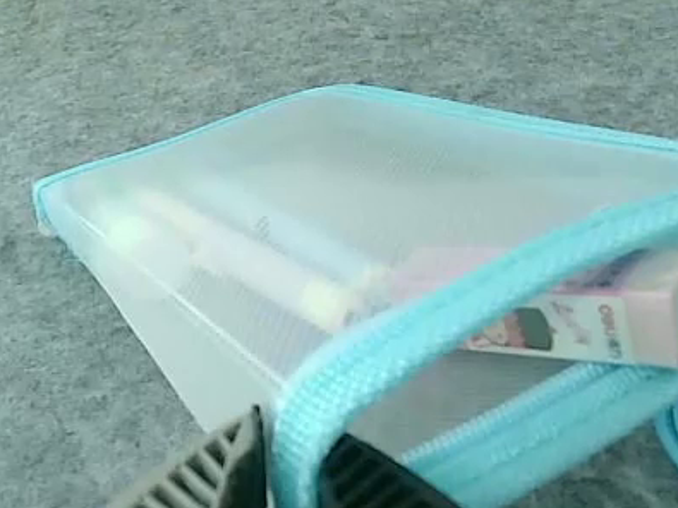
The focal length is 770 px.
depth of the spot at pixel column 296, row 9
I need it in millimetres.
374 mm
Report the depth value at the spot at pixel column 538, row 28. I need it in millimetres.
340 mm
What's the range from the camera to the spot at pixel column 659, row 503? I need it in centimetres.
19.2 cm
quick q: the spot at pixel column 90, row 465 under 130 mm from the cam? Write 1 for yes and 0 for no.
0
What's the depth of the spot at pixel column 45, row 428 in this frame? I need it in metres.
0.228 m
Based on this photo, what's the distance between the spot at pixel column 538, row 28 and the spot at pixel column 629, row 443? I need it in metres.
0.201 m
